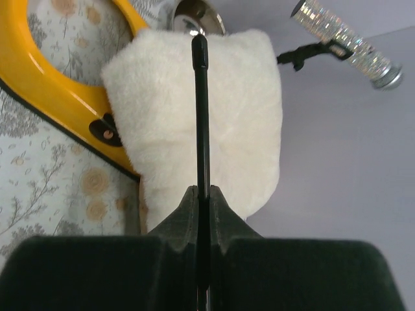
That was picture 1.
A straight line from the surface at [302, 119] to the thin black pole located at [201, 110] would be 521 millimetres long.
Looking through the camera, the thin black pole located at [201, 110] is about 117 millimetres away.
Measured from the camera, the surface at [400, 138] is 453 millimetres away.
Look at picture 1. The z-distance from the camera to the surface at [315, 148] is 550 millimetres.
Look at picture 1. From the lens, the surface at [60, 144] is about 327 millimetres away.
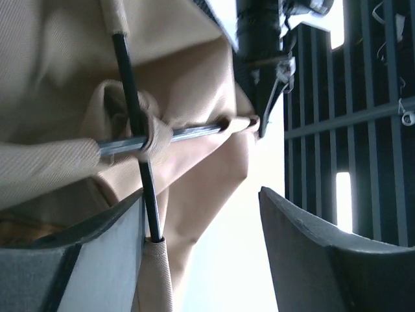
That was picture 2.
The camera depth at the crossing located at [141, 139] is 125 millimetres.
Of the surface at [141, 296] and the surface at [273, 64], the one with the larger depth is the surface at [273, 64].
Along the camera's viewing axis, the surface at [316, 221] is 92 millimetres out.
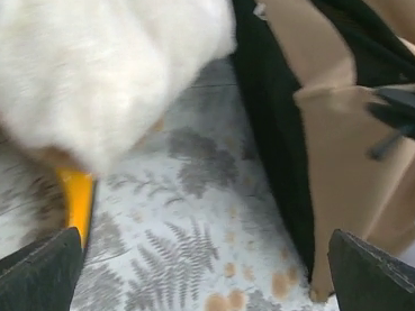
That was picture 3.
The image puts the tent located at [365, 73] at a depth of 487 millimetres.
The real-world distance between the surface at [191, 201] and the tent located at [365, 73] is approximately 243 millimetres.
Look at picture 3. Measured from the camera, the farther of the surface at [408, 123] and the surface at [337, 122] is the surface at [337, 122].
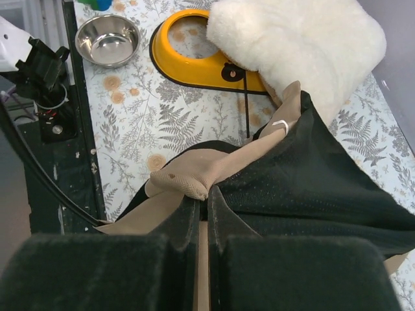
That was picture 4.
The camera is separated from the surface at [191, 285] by 58 millimetres.
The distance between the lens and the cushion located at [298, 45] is 491 millimetres.
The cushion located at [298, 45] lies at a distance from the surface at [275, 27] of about 58 millimetres.
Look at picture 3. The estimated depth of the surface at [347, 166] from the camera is 528 millimetres.
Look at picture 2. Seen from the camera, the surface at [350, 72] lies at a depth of 1975 millimetres.
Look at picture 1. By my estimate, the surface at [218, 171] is 372 millimetres from the camera.
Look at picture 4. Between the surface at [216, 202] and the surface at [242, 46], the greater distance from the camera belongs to the surface at [242, 46].
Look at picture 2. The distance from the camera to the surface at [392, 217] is 1676 millimetres.
